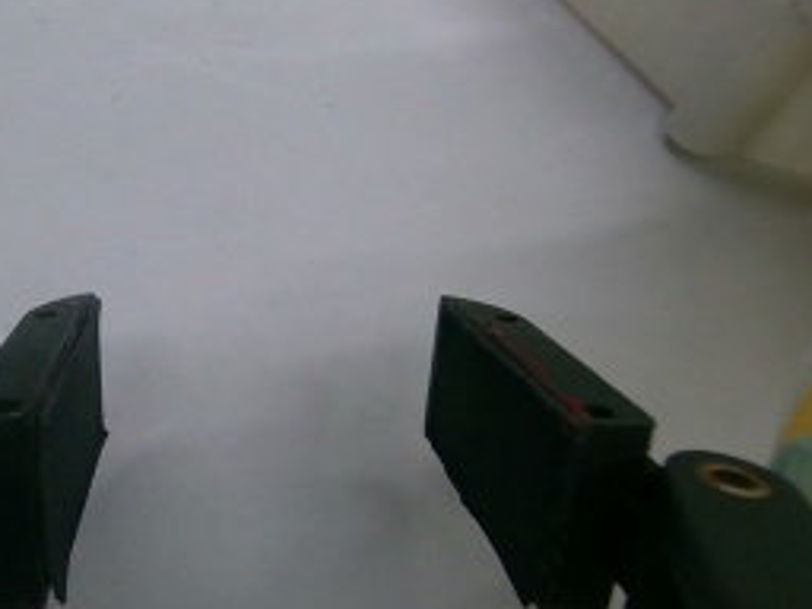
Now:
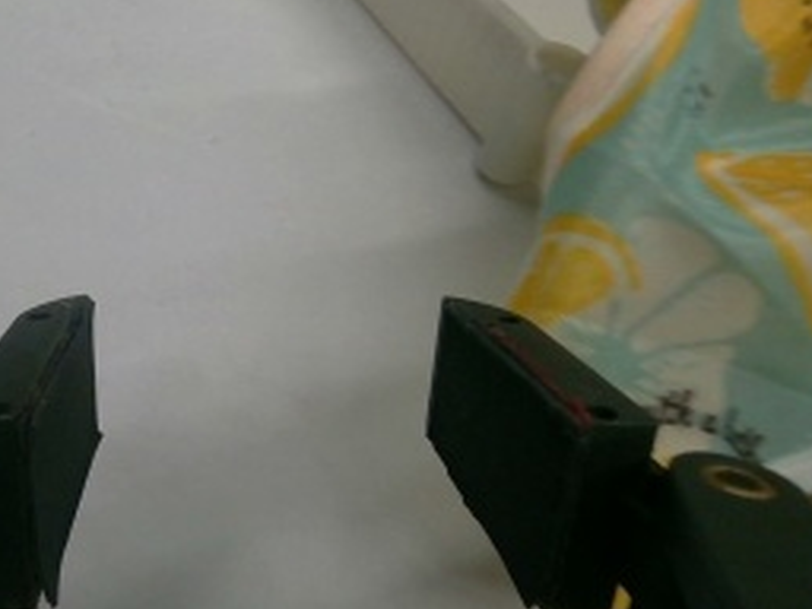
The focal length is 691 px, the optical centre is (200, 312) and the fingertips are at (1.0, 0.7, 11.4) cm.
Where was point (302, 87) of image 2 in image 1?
[437, 40]
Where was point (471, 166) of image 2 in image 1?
[657, 134]
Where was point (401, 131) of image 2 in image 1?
[561, 92]
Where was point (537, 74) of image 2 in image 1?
[781, 6]
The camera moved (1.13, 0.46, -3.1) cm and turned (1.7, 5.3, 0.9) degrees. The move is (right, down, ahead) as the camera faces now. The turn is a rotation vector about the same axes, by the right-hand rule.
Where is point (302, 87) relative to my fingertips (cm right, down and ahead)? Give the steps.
Match in image 1: (437, 40)
Lens distortion: small
With the camera's turn undone = (437, 40) rotated by (-1.7, -5.3, -0.9) degrees = (361, 67)
Shift in x = 361 - 302 = 59 px
Pixels from centre = 361 - 200 = 161 px
Depth = (focal length * move right - pixels from centre * move ahead) / shift = (691 * 1.13 - 161 * (-3.1)) / 59 = (780.83 - (-499.1)) / 59 = 1279.93 / 59 = 21.7 cm
Right of the camera = (x - centre x) * depth / focal length = (302 - 200) * 21.7 / 691 = 3.2 cm
Down from the camera = (y - centre y) * depth / focal length = (87 - 312) * 21.7 / 691 = -7.1 cm
Offset = (right, down, depth) - fingertips = (3.2, -7.1, 21.7) - (1.0, 0.7, 11.4) = (2.2, -7.8, 10.3) cm
Is that point where the fingertips would close? no
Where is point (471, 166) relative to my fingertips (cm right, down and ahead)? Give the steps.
Match in image 1: (657, 134)
Lens distortion: small
With the camera's turn undone = (657, 134) rotated by (-1.7, -5.3, -0.9) degrees = (565, 158)
Shift in x = 565 - 471 = 94 px
Pixels from centre = 565 - 200 = 365 px
Depth = (focal length * move right - pixels from centre * move ahead) / shift = (691 * 1.13 - 365 * (-3.1)) / 94 = (780.83 - (-1131.5)) / 94 = 1912.33 / 94 = 20.3 cm
Right of the camera = (x - centre x) * depth / focal length = (471 - 200) * 20.3 / 691 = 8.0 cm
Down from the camera = (y - centre y) * depth / focal length = (166 - 312) * 20.3 / 691 = -4.3 cm
Offset = (right, down, depth) - fingertips = (8.0, -4.3, 20.3) - (1.0, 0.7, 11.4) = (7.0, -5.0, 8.9) cm
Is that point where the fingertips would close? no
